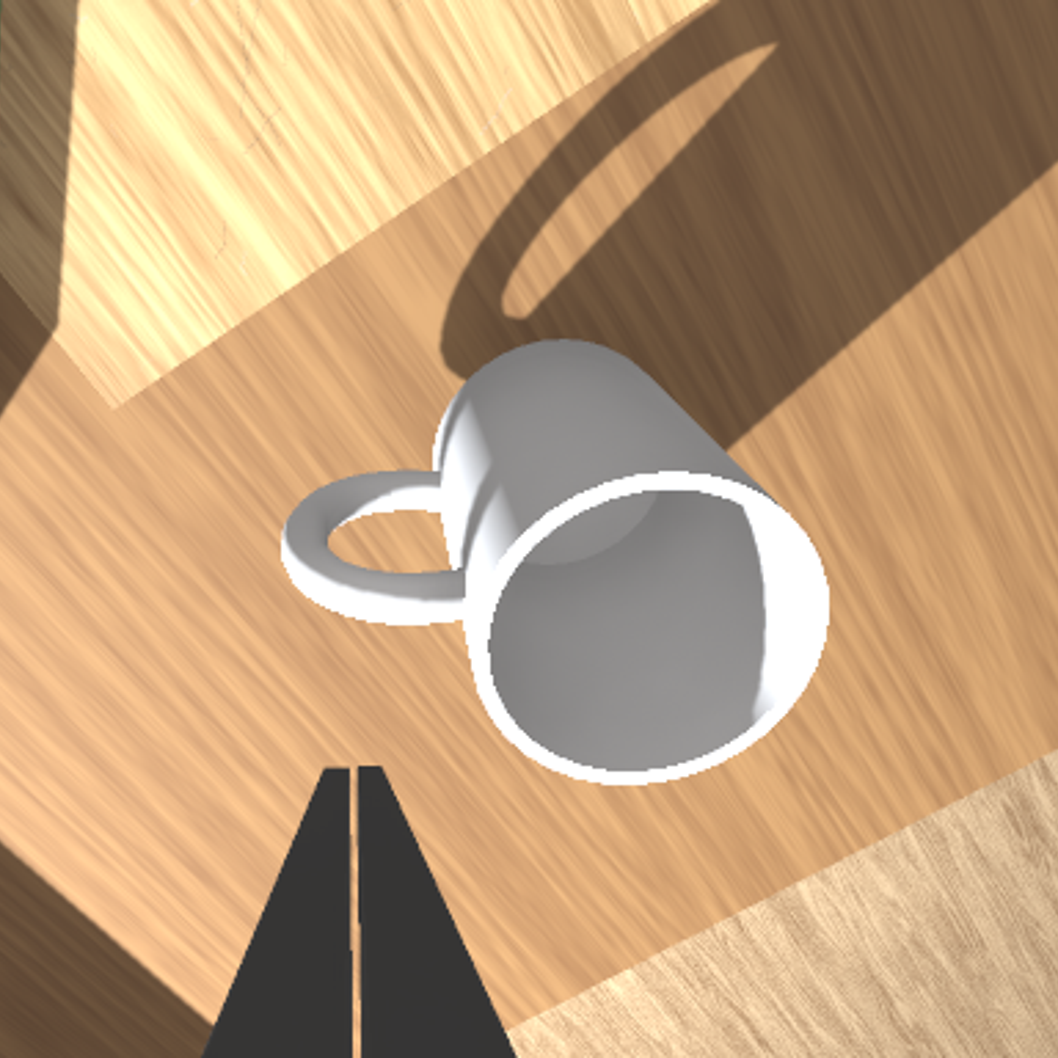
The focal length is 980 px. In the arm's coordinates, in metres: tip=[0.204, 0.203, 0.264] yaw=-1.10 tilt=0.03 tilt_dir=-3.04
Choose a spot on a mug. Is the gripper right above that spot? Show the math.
Mug: at (613, 593)
Where the gripper would land: (353, 369)
Error right in the picture ~ 0.066 m
Error up in the picture ~ -0.051 m
Picture right, in the arm's axes = (cos(yaw), sin(yaw)) = (cos(-1.10), sin(-1.10)) = (0.454, -0.891)
Picture up, in the arm's axes = (-sin(yaw), cos(yaw)) = (0.891, 0.454)
Move = error right * picture right + error up * picture up = 0.066 * (0.454, -0.891) + (-0.051) * (0.891, 0.454) = (-0.015, -0.082) m
New position = tip + move = (0.204, 0.203) + (-0.015, -0.082) = (0.189, 0.121) m
Distance to move = sqrt((-0.015)**2 + (-0.082)**2) = 0.083 m
Lined up (within 0.02 m)? 0.083 >= 0.02, so no
